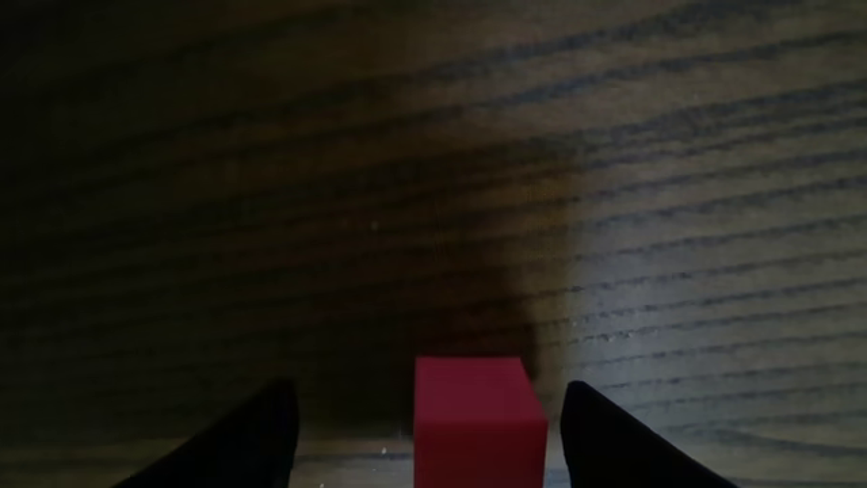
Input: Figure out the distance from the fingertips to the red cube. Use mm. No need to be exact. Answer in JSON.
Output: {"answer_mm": 20}
